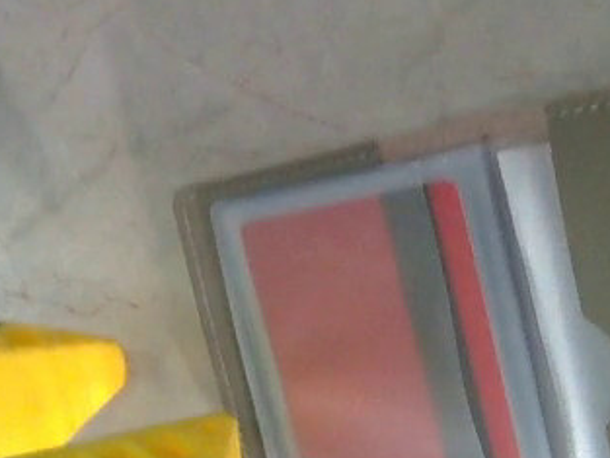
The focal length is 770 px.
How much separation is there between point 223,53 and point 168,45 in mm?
18

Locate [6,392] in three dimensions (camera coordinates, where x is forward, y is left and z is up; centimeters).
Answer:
(19.6, 7.9, -4.3)

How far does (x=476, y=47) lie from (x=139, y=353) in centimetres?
13.3

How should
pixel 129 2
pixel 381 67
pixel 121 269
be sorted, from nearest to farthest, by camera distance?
pixel 381 67 → pixel 129 2 → pixel 121 269

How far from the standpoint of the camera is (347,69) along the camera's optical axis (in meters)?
0.177

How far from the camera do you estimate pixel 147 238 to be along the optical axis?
219 millimetres

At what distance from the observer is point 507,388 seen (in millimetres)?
171

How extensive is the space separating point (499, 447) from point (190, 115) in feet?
0.368

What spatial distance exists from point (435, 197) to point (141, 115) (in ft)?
0.293

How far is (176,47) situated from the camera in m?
0.200

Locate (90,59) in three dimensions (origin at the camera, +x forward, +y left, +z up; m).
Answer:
(0.217, 0.061, 0.048)

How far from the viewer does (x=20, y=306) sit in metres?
0.256

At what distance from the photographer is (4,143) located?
243 mm

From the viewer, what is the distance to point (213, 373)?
21.7 centimetres

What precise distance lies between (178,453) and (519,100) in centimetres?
10.1

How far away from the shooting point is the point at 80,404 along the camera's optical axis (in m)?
0.214

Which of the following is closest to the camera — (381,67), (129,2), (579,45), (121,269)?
(579,45)

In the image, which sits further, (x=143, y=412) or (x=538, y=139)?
(x=143, y=412)

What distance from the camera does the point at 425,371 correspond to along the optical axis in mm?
173

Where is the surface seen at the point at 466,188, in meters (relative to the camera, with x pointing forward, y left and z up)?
(0.166, -0.034, 0.009)

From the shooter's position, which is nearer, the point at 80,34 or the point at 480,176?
the point at 480,176

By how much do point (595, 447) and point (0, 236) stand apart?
19.2 centimetres

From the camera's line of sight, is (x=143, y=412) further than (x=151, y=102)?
Yes
